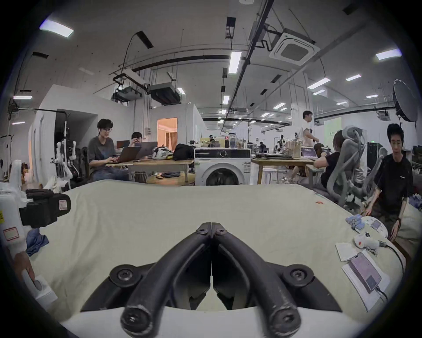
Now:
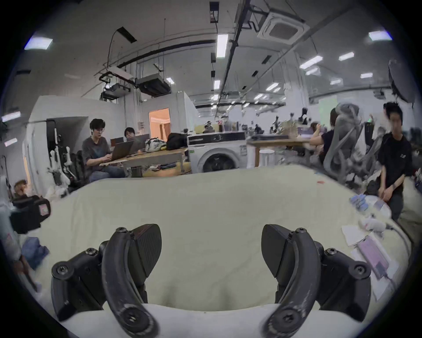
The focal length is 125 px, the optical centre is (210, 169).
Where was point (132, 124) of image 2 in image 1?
[140, 129]
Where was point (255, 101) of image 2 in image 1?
[262, 118]
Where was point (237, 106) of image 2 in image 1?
[243, 122]
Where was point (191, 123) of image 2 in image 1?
[197, 135]
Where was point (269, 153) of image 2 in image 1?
[272, 172]
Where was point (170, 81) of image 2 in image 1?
[181, 91]
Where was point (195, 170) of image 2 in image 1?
[199, 183]
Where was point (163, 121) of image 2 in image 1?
[170, 130]
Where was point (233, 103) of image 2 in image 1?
[239, 119]
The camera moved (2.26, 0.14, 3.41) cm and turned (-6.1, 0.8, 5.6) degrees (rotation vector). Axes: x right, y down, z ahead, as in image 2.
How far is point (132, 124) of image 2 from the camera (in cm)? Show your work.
Same point in image 1: (140, 129)
Lens distortion: too large to triangulate
Depth ≈ 487.5 cm
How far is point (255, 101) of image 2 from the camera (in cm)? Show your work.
Same point in image 1: (262, 118)
Lens distortion: too large to triangulate
Depth ≈ 698.5 cm
